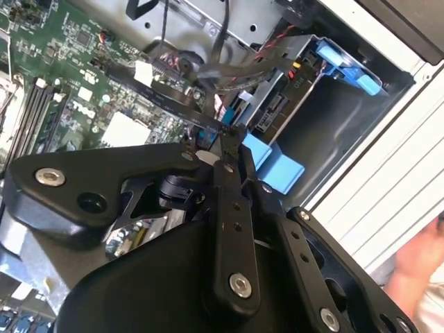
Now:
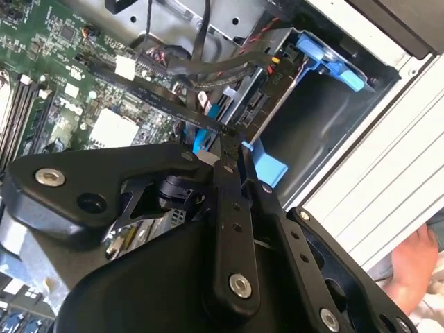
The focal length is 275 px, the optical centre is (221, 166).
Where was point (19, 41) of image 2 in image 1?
[35, 46]
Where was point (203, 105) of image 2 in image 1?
[217, 109]
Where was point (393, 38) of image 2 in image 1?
[409, 45]
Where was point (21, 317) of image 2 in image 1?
[31, 320]
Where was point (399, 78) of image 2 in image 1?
[414, 82]
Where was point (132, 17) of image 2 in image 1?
[146, 23]
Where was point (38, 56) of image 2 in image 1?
[53, 60]
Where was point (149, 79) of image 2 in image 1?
[163, 83]
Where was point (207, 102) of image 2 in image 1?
[221, 105]
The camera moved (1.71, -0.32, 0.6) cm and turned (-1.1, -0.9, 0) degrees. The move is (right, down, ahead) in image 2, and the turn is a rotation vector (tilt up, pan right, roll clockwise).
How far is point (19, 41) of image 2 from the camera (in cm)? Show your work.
In image 1: (35, 46)
Lens distortion: small
With the camera's turn undone = (35, 46) rotated by (1.1, 0.9, 0) degrees = (40, 41)
Disparity in x = 40 − 19 = 21 px
Pixels from centre = 40 − 221 = -181 px
Depth = (focal length × move right − pixels from centre × move ahead) / disparity = (275 × 1.71 − (-181) × 0.6) / 21 = (470.25 − (-108.6)) / 21 = 578.85 / 21 = 27.6 cm
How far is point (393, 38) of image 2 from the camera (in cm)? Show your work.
In image 1: (409, 45)
Lens distortion: small
With the camera's turn undone = (409, 45) rotated by (1.1, 0.9, 0) degrees = (417, 37)
Disparity in x = 417 − 393 = 24 px
Pixels from centre = 417 − 221 = 196 px
Depth = (focal length × move right − pixels from centre × move ahead) / disparity = (275 × 1.71 − 196 × 0.6) / 24 = (470.25 − 117.6) / 24 = 352.65 / 24 = 14.7 cm
